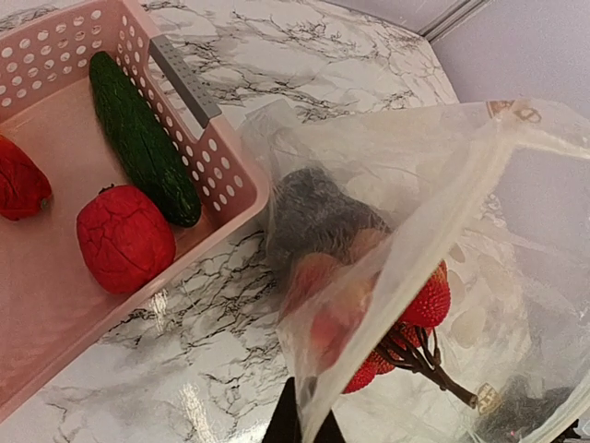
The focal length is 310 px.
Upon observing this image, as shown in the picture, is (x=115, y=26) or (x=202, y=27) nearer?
(x=115, y=26)

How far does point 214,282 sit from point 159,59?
172 millimetres

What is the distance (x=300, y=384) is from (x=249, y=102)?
0.913 feet

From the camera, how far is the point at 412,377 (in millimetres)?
313

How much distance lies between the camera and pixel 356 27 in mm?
438

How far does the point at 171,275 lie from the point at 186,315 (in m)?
0.09

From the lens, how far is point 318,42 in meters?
0.38

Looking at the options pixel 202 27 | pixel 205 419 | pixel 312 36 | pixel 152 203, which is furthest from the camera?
pixel 312 36

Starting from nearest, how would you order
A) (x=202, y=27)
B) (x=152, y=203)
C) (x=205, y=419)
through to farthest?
1. (x=152, y=203)
2. (x=205, y=419)
3. (x=202, y=27)

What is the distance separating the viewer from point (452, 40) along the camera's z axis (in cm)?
55.7

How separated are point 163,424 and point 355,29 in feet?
1.86

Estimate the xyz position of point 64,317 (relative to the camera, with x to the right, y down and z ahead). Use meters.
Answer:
(-0.169, 0.064, 0.173)

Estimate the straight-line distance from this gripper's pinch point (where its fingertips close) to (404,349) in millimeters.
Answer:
96

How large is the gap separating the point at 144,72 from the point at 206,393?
251mm

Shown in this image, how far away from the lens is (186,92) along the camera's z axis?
177 mm

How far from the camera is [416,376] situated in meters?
0.32

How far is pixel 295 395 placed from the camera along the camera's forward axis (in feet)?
0.26

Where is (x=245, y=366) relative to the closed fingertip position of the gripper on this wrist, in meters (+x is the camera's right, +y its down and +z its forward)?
(-0.046, 0.059, 0.139)

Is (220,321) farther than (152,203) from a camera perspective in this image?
Yes

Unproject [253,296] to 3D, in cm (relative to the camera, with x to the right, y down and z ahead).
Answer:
(-4.0, 5.7, 25.1)

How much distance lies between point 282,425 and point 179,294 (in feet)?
0.59

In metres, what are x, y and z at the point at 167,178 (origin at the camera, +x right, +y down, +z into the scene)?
(-0.091, -0.033, 0.197)

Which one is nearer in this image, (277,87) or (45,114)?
(45,114)

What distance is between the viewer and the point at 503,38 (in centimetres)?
46.0

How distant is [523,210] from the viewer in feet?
1.68

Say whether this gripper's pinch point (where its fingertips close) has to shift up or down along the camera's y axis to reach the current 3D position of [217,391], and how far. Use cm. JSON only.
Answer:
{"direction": "down", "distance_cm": 7.5}

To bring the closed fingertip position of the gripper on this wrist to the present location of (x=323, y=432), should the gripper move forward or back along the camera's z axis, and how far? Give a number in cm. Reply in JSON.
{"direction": "back", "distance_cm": 3.1}
